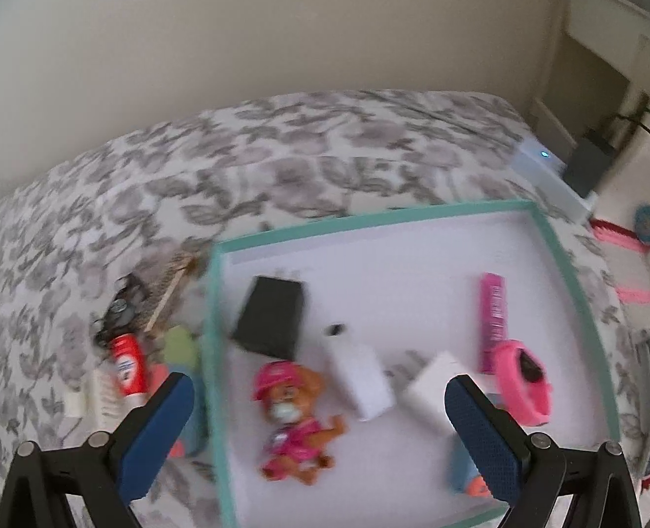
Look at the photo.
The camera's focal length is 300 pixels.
Say the depth of the pink dog toy at (293, 420).
[A] 301 millimeters [B] 158 millimeters
Answer:
B
Work out how far the comb at (165, 286) is from the pink dog toy at (293, 420).
[A] 39 millimeters [B] 100 millimeters [C] 62 millimeters [D] 159 millimeters
Answer:
D
For my depth test, please say which of the comb at (165, 286) and the pink tube at (494, 318) is the farther object.
[A] the pink tube [B] the comb
Answer:
B
Pick the nearer of the spot at pixel (421, 295) and the spot at pixel (440, 409).
[A] the spot at pixel (421, 295) [B] the spot at pixel (440, 409)
Answer:
B
distance from camera to the red-capped tube at (127, 368)?
[A] 193 millimeters [B] 281 millimeters
Answer:
A
Let me know the depth of the teal-rimmed white tray at (572, 294).
[A] 384 millimeters [B] 193 millimeters
Answer:
B
